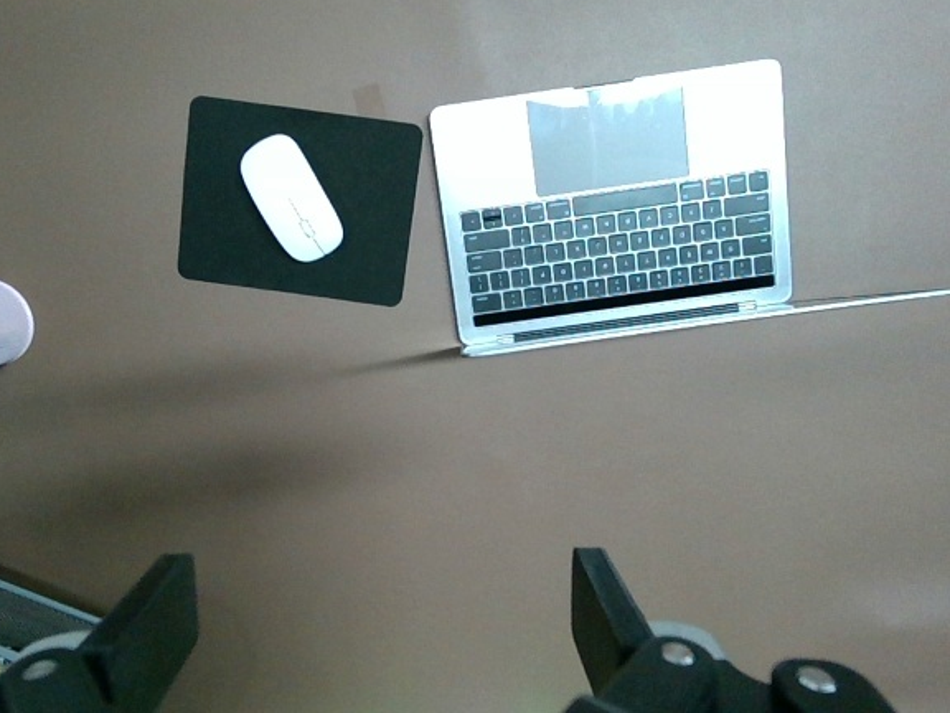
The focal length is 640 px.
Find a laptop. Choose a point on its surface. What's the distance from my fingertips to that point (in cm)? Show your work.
Where the fingertips would meet: at (387, 565), depth: about 16.4 cm
Laptop: at (611, 210), depth: about 56.0 cm
Forward = object depth - fingertip depth = 56.0 - 16.4 = 39.6 cm
Right of the fingertips: about 17.1 cm
Down from the fingertips: about -16.2 cm
Straight-line distance = sqrt(forward^2 + right^2 + down^2) = sqrt(39.6^2 + 17.1^2 + (-16.2)^2) = 46.1 cm
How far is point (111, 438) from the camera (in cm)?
60.7
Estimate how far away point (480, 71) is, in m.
0.549
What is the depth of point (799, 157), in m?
0.555
